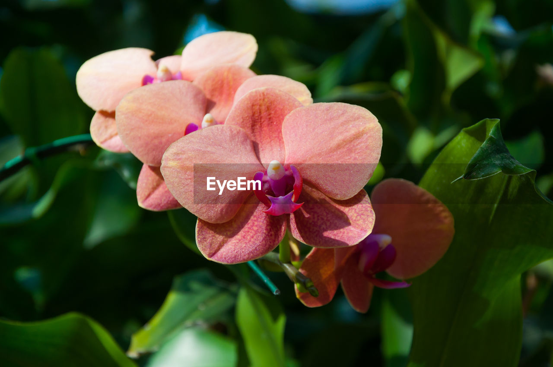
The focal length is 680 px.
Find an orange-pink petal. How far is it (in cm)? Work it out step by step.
Position in the image: (210, 162)
Endpoints: (190, 211), (233, 126)
Size in the image = sqrt((233 - 190)^2 + (211 - 126)^2) = 95 px
True size ≈ 3.2 cm
Depth = focal length * true size / size in the image = 680 * 3.2 / 95 = 22.9 cm
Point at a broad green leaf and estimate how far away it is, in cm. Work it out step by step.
Position in the image: (183, 309)
Endpoints: (127, 351), (221, 282)
Size in the image = sqrt((221 - 127)^2 + (351 - 282)^2) = 117 px
True size ≈ 6.4 cm
Depth = focal length * true size / size in the image = 680 * 6.4 / 117 = 37.2 cm
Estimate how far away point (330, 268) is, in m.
0.253
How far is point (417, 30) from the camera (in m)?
0.456
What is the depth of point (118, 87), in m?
0.280
